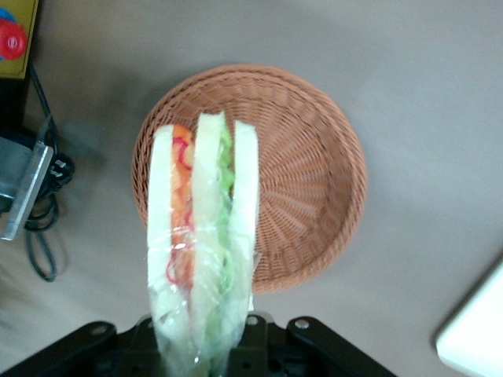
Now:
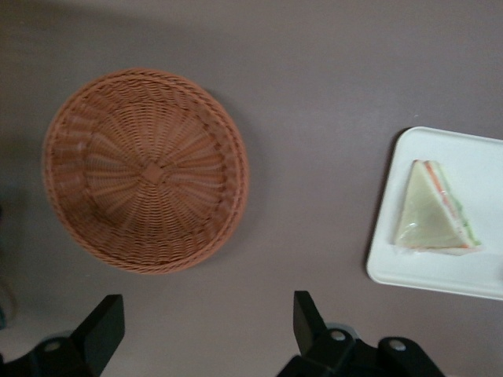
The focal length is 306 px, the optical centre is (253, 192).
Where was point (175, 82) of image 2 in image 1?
[314, 97]
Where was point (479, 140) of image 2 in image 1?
out of view
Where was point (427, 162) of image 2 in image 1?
out of view
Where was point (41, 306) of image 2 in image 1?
[91, 272]
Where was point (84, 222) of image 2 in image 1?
hidden
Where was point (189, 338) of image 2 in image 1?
hidden
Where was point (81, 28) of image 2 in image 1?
out of view
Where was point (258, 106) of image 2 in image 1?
[389, 142]
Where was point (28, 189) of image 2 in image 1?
[109, 156]
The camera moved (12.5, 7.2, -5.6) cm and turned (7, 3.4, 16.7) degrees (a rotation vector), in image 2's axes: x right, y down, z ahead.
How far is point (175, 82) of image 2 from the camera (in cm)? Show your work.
Same point in image 1: (314, 97)
Lens distortion: small
Corrected for the turn = (314, 97) rotated by (-7, -3.4, -16.7) degrees = (271, 126)
Disparity in x = 271 − 175 = 96 px
Pixels from centre = 271 − 253 = 18 px
Depth = (focal length × move right − pixels from centre × move ahead) ÷ disparity = (306 × 12.5 − 18 × (-5.6)) ÷ 96 = (3825 − (-100.8)) ÷ 96 = 3925.8 ÷ 96 = 40.9 cm
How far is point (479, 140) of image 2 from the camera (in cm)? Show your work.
Same point in image 1: out of view, so can't triangulate
Depth by eye ≈ 48.1 cm
